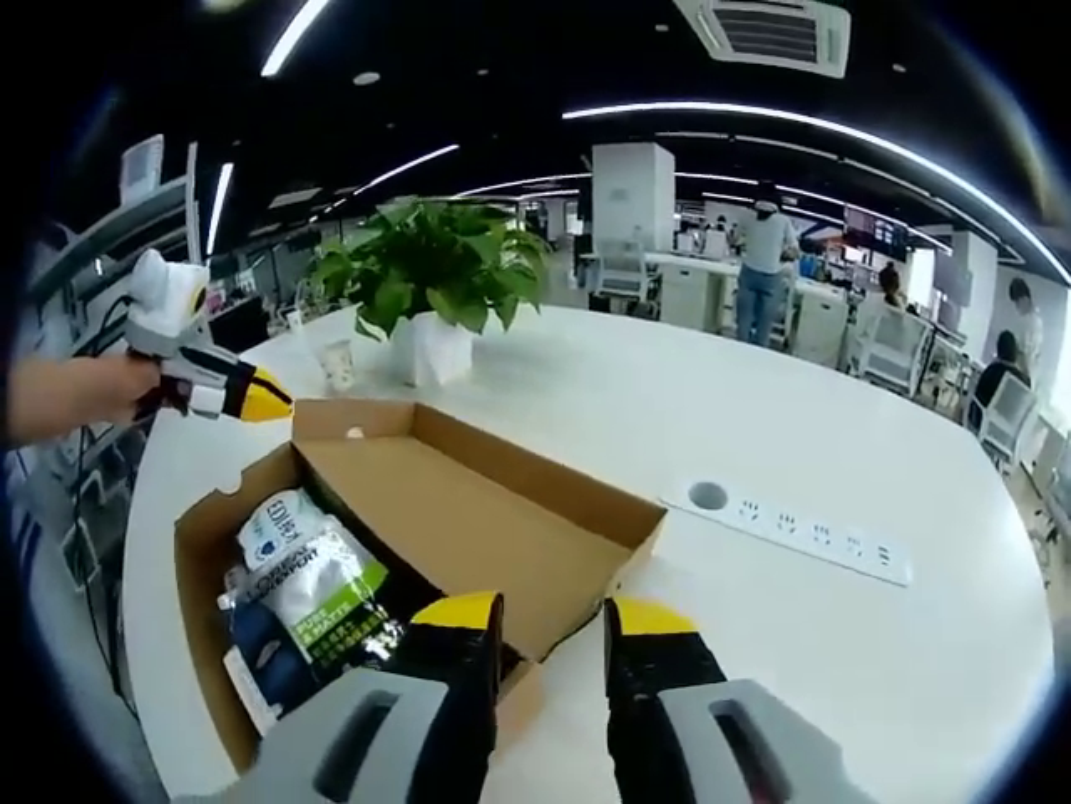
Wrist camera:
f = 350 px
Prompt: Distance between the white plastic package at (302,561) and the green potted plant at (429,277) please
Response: 398 mm

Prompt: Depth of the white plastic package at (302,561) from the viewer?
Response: 179 mm

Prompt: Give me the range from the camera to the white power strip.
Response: 262 mm

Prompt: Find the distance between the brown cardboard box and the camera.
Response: 261 mm

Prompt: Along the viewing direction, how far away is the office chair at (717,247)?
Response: 4286 mm

